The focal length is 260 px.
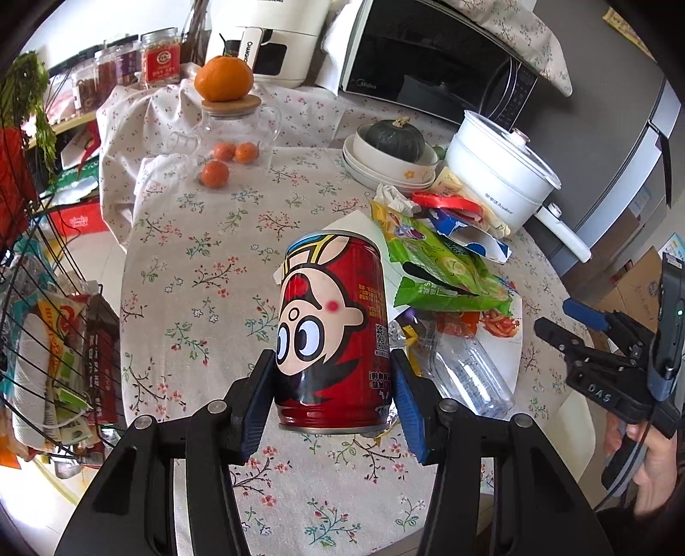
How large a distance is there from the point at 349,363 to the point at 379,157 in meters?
0.354

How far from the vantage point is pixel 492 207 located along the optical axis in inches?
15.16

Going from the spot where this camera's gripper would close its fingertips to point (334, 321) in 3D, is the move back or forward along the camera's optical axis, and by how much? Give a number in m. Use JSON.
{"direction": "back", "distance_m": 0.034}

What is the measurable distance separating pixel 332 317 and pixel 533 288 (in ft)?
1.567

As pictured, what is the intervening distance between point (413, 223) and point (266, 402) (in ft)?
0.759

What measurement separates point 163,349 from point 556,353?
546 mm

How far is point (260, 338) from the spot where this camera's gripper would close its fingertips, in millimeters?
125

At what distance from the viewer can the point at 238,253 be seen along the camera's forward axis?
0.281 m

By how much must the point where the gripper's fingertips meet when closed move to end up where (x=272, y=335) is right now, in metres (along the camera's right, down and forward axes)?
(-0.058, 0.009, 0.108)

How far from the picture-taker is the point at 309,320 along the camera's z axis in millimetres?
98

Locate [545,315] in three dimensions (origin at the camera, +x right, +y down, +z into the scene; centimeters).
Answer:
(37.7, 4.8, 35.9)

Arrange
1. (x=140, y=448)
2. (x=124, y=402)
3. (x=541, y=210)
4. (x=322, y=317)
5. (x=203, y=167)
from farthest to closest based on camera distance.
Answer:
(x=541, y=210)
(x=203, y=167)
(x=124, y=402)
(x=322, y=317)
(x=140, y=448)

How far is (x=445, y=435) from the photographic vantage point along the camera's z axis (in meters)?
0.065

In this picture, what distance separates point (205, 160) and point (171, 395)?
0.362 metres

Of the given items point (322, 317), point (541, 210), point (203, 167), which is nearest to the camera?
point (322, 317)

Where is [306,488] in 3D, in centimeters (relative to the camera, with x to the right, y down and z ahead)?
(-2.3, 16.1, 16.7)

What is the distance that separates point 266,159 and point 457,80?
1.430ft

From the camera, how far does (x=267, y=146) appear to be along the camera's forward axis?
0.389 meters

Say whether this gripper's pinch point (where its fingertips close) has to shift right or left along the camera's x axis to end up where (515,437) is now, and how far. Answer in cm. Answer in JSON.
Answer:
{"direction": "right", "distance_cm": 5.5}

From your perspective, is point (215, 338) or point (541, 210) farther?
point (541, 210)

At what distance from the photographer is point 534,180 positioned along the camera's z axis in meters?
0.314

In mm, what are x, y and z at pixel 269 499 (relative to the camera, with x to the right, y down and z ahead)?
(-52, 167, 154)

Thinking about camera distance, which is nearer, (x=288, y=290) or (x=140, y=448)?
(x=140, y=448)

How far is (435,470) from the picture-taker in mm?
193

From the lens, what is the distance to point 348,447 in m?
0.196

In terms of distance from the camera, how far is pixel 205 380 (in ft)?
0.648
